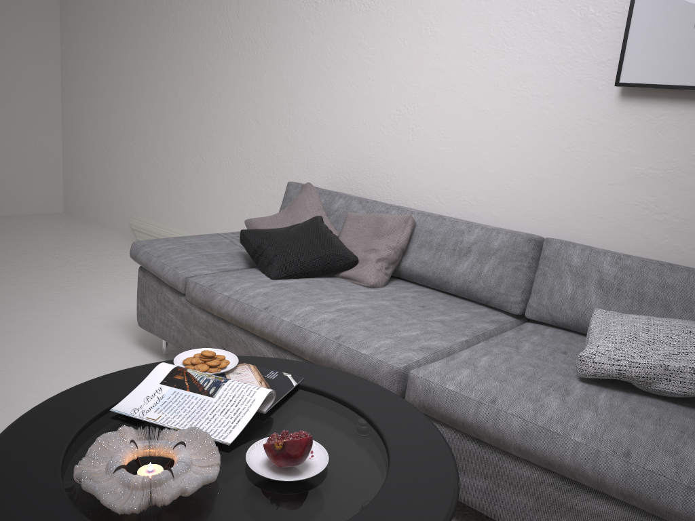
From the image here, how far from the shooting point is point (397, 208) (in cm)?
278

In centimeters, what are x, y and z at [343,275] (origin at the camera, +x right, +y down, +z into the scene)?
(-12, 6, 256)

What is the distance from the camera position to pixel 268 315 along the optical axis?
7.00 ft

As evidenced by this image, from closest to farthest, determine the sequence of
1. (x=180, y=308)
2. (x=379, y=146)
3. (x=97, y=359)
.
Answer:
(x=180, y=308) < (x=97, y=359) < (x=379, y=146)

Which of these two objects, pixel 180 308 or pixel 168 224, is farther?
pixel 168 224

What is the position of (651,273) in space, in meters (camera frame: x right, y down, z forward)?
(0.98, 0.04, 2.10)

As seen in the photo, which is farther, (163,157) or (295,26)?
(163,157)

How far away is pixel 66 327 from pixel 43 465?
6.60ft

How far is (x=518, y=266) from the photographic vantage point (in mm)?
2360

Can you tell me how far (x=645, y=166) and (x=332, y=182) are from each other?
1.68 m

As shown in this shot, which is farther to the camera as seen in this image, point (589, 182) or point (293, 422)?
point (589, 182)

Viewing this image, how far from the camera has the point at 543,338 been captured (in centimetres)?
212

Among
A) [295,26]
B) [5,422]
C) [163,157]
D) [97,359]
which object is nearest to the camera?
[5,422]

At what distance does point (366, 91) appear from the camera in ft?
10.5

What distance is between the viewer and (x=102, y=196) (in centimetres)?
510

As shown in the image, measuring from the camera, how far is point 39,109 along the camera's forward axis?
206 inches

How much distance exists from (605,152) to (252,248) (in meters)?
1.52

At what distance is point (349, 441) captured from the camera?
133cm

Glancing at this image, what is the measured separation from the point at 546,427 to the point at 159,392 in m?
0.95

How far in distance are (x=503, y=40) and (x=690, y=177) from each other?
3.25 feet

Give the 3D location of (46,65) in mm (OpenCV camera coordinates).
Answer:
(-2815, -1695, 5206)

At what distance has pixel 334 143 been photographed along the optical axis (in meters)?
3.37

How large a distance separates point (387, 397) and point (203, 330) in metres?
1.11
